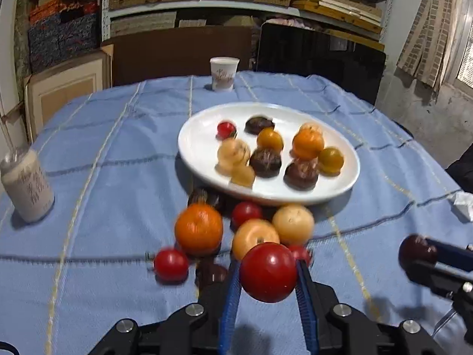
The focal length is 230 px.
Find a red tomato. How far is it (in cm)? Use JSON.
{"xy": [268, 274], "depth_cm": 10.4}
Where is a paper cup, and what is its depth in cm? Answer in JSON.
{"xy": [225, 73], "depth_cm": 48.6}
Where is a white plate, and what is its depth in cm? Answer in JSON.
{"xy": [203, 142], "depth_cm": 31.7}
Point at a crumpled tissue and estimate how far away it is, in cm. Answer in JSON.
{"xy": [466, 204], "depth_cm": 29.8}
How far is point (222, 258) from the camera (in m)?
0.212
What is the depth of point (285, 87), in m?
0.610
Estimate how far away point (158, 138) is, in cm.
33.6
